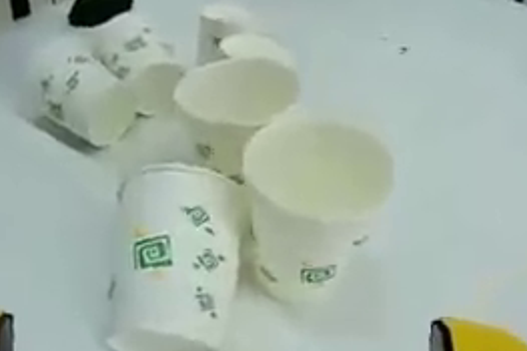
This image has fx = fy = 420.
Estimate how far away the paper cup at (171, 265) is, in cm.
19.1
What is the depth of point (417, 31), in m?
0.583
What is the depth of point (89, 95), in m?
0.304
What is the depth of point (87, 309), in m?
0.210
